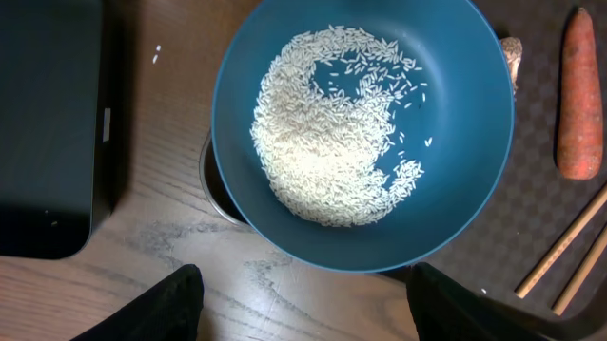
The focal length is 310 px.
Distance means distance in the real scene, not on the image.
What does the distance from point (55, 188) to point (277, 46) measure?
199 millimetres

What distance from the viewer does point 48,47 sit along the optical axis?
0.218m

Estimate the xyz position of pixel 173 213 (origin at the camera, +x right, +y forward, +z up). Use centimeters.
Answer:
(-10.5, 24.9, -3.5)

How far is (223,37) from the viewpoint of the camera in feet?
0.751

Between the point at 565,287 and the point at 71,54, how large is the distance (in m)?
0.469

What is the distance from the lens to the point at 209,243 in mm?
257

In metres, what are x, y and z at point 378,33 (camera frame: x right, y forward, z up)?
(0.056, 0.230, 0.103)

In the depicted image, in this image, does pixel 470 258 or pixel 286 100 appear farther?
pixel 470 258

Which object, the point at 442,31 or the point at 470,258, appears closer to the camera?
the point at 442,31

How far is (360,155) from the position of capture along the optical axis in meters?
0.244

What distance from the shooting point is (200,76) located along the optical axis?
9.16 inches

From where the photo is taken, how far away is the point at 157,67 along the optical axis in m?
0.229

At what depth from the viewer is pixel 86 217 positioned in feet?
0.788

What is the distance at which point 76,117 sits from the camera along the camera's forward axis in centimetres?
22.8

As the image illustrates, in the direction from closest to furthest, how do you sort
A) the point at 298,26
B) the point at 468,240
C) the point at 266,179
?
the point at 298,26 → the point at 266,179 → the point at 468,240

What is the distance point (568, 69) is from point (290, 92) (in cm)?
22.6

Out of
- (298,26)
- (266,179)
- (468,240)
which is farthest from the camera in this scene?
(468,240)

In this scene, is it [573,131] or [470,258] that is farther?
[470,258]

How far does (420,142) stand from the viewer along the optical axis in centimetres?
25.0

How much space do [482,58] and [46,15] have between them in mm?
303

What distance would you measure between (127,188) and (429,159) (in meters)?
0.242

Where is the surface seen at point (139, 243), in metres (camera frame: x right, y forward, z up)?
(-0.134, 0.251, -0.060)

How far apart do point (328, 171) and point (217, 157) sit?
0.294 feet
